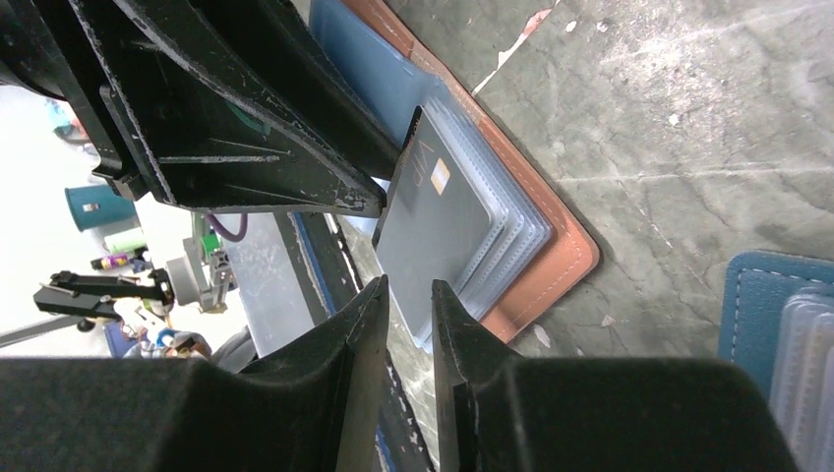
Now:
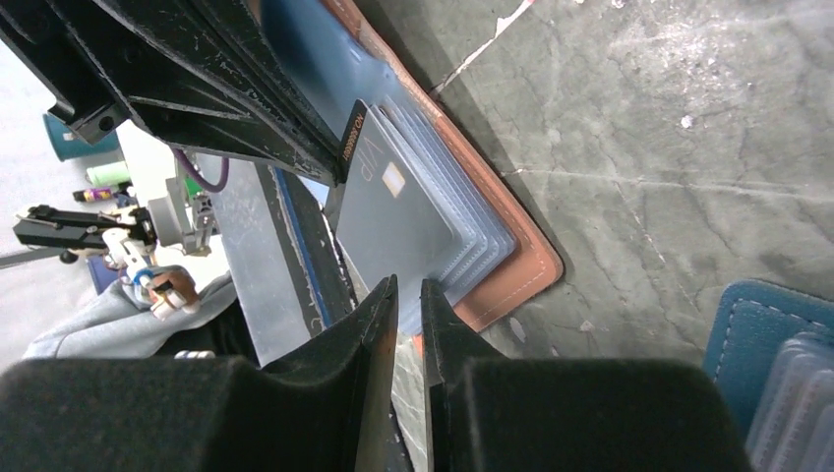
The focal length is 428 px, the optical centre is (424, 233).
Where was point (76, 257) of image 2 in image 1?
[93, 324]
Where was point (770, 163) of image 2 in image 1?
[751, 145]
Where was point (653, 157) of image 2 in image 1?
[649, 154]
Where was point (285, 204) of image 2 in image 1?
[305, 247]
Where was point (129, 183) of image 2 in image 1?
[144, 248]
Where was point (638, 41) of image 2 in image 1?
[623, 57]
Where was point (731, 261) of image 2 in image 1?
[731, 237]
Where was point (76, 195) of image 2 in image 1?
[93, 263]
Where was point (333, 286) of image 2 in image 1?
hidden
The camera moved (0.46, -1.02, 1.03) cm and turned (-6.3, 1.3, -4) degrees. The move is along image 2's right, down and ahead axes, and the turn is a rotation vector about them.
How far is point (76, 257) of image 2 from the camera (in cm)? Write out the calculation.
Same point in image 1: (93, 324)
Lens distortion: small
Without the rotation = (93, 324) rotated by (6.3, -1.3, 4) degrees = (78, 253)
Parallax in y = 253 - 257 = -4 px, too small to triangulate
Depth by eye ≈ 218.0 cm
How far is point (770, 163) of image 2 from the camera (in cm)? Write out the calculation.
Same point in image 1: (751, 145)
Lens distortion: small
Without the rotation = (751, 145) rotated by (6.3, -1.3, 4) degrees = (751, 120)
Parallax in y = 120 - 163 = -43 px
Pixels from centre = 120 - 233 = -113 px
Depth = (focal length × move down - pixels from centre × move ahead) / parallax = (428 × (-1.02) - (-113) × 1.03) / (-43) = (-436.56 - (-116.39)) / (-43) = -320.17 / (-43) = 7.4 cm
